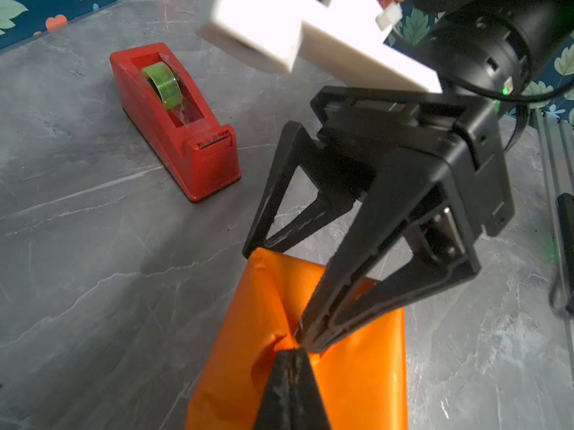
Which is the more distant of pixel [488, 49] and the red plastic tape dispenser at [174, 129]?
The red plastic tape dispenser at [174, 129].
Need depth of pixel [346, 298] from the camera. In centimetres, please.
11.2 centimetres.
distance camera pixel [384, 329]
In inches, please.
5.2 inches.
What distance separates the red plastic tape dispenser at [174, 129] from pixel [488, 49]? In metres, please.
0.243 metres.
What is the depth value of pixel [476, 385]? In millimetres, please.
260 millimetres.
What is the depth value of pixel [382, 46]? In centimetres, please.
10.0 centimetres.
